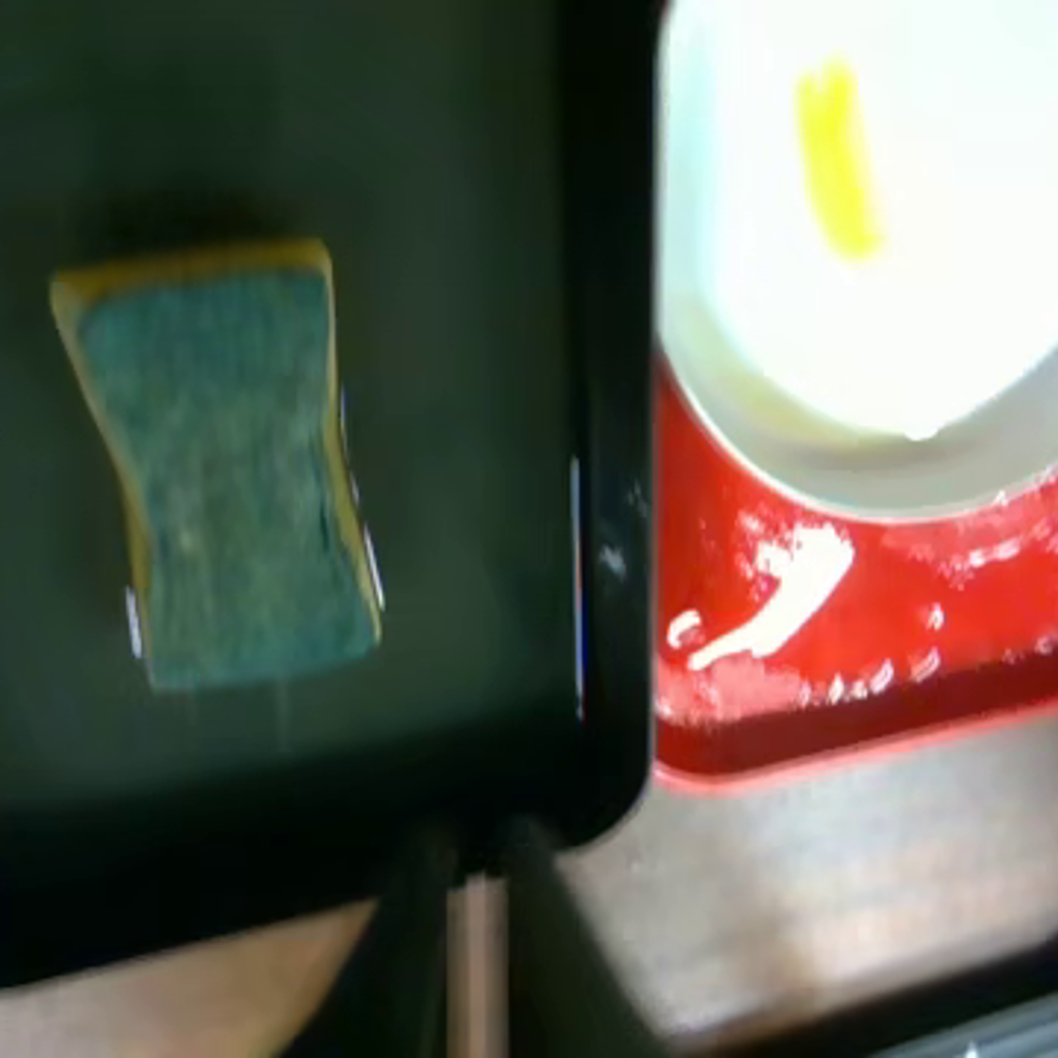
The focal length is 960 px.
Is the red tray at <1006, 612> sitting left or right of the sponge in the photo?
right
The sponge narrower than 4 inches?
yep
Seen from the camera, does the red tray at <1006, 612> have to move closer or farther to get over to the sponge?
closer
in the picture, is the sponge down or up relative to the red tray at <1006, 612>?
up
